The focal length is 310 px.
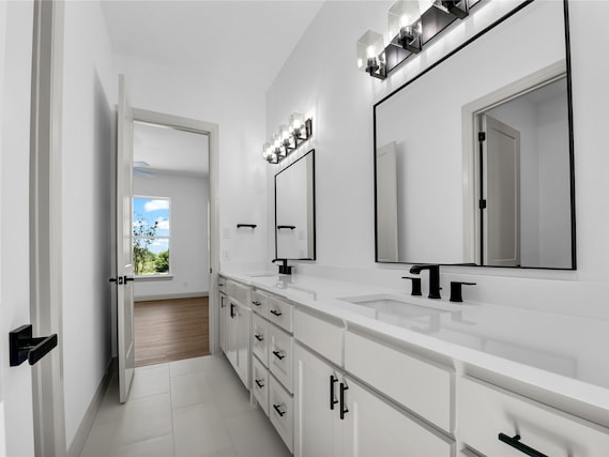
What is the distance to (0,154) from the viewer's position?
0.53 m

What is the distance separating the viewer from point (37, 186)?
1.10m

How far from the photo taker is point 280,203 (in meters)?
3.08

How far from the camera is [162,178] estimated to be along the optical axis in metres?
6.80

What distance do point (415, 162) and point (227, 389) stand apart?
82.4 inches

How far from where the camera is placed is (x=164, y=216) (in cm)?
686

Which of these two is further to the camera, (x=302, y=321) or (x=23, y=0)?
(x=302, y=321)

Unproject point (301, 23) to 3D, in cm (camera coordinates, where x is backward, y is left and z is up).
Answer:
(-254, 2, 167)

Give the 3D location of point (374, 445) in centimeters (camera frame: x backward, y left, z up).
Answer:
(-90, -20, -63)

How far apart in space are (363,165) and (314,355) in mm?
1149

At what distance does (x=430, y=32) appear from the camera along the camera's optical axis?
1397 millimetres

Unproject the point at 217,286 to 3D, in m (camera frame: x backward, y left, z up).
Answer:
(-3.21, 0.88, -0.59)

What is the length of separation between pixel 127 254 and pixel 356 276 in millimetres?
1816

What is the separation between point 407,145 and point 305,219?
1.20 meters

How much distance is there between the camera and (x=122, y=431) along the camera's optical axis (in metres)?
1.86

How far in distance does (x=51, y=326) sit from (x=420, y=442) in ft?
3.93

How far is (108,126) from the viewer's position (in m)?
2.80

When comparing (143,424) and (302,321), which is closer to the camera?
(302,321)

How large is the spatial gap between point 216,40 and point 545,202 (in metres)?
2.78

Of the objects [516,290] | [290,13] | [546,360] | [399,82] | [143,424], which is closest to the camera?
[546,360]

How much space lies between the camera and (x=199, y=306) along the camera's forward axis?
578 centimetres

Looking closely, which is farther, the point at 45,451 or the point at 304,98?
the point at 304,98

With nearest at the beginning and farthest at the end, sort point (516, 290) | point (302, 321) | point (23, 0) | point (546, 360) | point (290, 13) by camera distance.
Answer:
point (546, 360) → point (23, 0) → point (516, 290) → point (302, 321) → point (290, 13)
